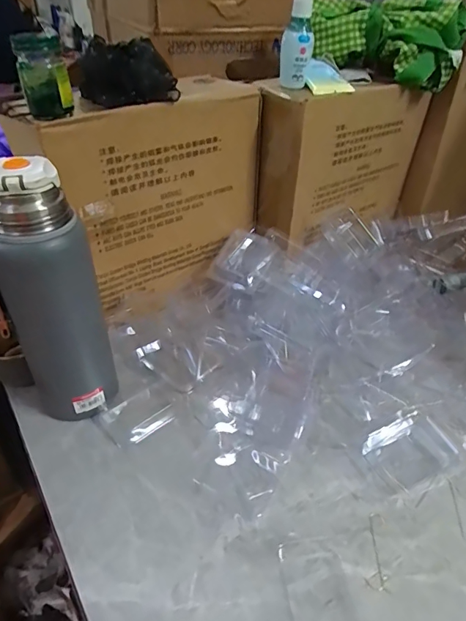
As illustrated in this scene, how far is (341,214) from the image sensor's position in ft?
2.153

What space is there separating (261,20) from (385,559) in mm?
781

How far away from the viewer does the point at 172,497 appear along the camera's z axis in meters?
0.393

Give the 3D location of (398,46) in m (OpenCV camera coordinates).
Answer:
(0.220, -0.351, 0.557)

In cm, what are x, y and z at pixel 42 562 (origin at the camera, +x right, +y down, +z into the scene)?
(-28.7, 38.0, 63.4)

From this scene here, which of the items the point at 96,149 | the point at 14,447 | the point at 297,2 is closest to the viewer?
the point at 96,149

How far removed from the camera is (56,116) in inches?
16.09

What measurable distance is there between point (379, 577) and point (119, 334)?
14.85 inches

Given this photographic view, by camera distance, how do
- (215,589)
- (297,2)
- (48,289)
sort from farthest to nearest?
(297,2) → (48,289) → (215,589)

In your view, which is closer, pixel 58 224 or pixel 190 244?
pixel 58 224

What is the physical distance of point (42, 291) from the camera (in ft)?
1.222

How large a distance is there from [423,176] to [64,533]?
70.7cm

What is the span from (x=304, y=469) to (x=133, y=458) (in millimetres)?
173

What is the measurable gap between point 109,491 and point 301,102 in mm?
477

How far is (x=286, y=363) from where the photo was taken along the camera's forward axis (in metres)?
0.493

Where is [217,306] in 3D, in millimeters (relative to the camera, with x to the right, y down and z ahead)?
(-21, -5, 569)

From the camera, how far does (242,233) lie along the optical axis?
1.987 ft

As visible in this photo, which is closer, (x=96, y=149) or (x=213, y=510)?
(x=213, y=510)

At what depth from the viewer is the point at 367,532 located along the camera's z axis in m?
0.372

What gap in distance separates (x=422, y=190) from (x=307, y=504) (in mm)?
558

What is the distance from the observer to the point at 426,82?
58.5 centimetres

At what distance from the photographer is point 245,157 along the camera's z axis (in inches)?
21.90
